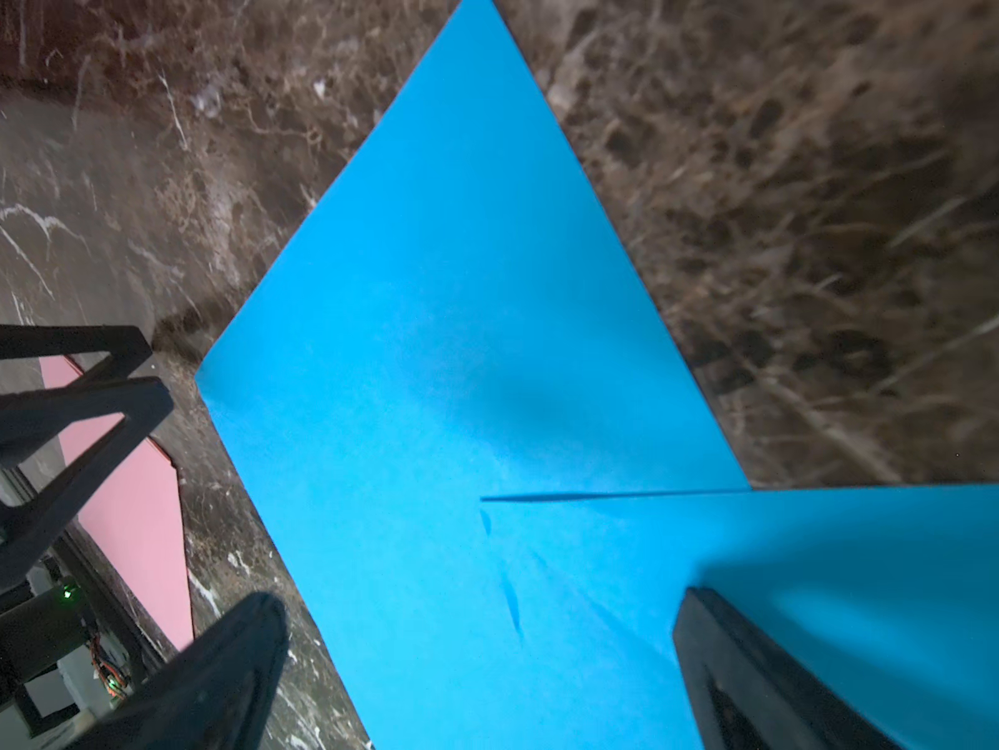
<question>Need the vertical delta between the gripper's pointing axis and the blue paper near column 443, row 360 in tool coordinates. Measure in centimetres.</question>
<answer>Up: 3.8 centimeters.</answer>
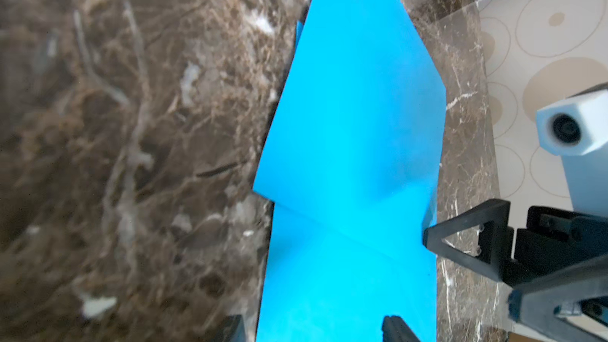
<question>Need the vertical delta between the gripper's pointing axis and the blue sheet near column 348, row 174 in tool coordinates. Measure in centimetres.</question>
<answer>Up: 2.3 centimeters.</answer>
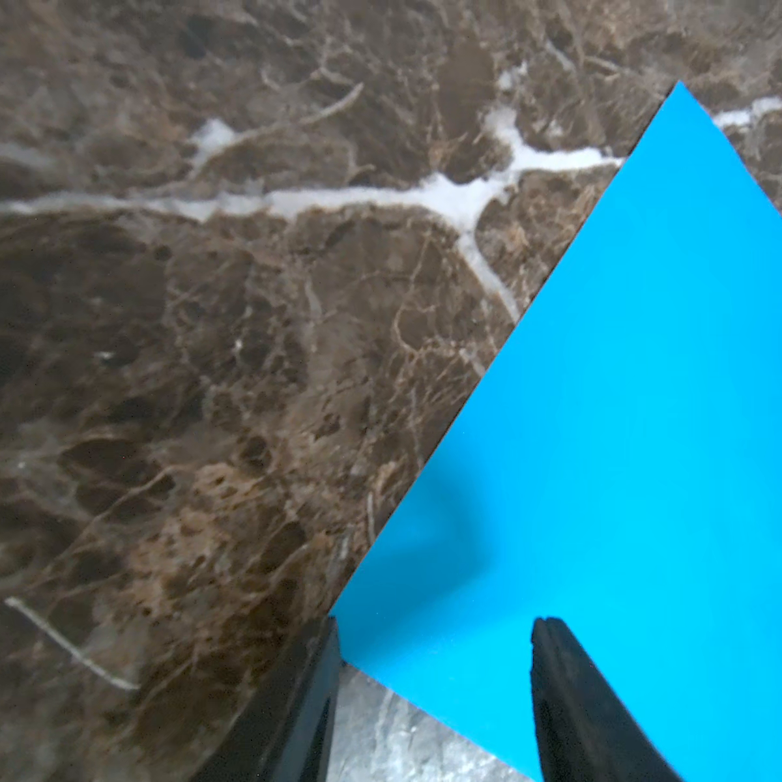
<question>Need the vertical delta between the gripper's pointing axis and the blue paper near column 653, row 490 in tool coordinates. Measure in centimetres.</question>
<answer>Up: 0.2 centimeters.</answer>
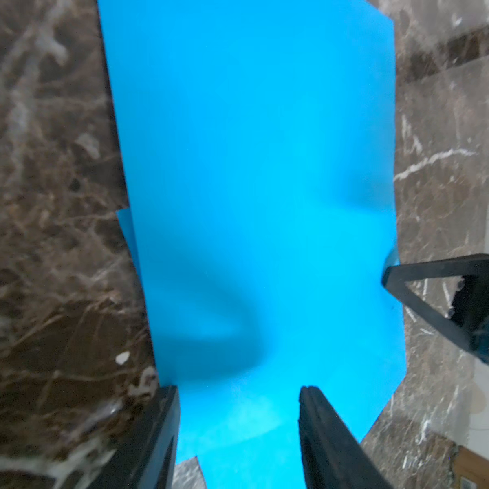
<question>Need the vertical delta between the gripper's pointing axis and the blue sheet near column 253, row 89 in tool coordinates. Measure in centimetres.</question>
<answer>Up: 9.1 centimeters.</answer>
